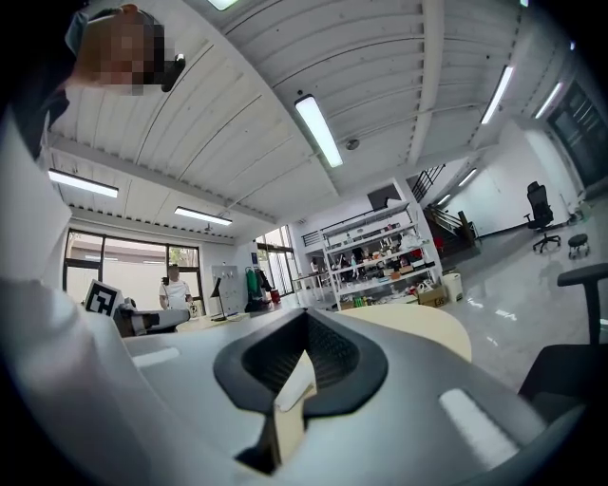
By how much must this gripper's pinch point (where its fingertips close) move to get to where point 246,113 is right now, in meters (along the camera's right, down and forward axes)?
(-0.685, -1.392, 1.070)

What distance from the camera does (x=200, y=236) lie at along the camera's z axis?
3.331m

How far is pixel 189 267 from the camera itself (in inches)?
122.18

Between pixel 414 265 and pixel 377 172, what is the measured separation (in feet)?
6.897

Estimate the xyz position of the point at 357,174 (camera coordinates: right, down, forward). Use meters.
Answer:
(1.008, -1.348, 2.829)

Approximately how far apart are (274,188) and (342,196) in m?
1.534

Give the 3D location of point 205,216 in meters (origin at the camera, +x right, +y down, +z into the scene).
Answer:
(-1.872, -0.362, 2.202)

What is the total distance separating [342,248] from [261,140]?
2178 mm

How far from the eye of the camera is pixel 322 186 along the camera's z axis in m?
2.984

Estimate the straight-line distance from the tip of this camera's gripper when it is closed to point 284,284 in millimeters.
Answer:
5777

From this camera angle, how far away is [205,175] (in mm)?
1779

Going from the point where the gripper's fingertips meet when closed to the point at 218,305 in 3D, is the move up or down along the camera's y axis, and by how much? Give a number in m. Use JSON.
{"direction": "down", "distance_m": 1.607}

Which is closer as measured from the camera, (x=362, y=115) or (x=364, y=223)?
(x=362, y=115)

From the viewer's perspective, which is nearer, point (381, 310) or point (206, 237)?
point (381, 310)

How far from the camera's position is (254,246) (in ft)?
16.084

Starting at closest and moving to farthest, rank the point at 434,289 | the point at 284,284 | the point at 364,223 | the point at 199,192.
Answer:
the point at 434,289, the point at 199,192, the point at 364,223, the point at 284,284

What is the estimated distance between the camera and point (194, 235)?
3.161 m

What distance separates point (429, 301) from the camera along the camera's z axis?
159.8 cm

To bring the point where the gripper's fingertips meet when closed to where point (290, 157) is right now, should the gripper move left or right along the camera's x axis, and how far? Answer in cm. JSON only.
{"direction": "left", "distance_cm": 30.3}

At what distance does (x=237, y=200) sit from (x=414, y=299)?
3.425 meters

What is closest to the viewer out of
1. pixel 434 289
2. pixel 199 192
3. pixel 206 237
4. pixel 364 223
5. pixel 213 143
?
pixel 213 143

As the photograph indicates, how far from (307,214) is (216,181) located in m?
2.179

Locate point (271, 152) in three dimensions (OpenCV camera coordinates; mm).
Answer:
(-555, -1199, 1805)

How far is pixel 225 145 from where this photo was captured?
4.821 ft

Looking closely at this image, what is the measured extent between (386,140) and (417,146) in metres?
0.670

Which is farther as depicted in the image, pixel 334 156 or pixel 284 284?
pixel 284 284

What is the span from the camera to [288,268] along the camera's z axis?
18.741 feet
